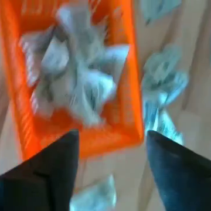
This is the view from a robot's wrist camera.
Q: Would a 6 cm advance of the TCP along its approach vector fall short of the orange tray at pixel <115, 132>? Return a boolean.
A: True
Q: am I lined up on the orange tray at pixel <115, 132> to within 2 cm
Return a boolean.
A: False
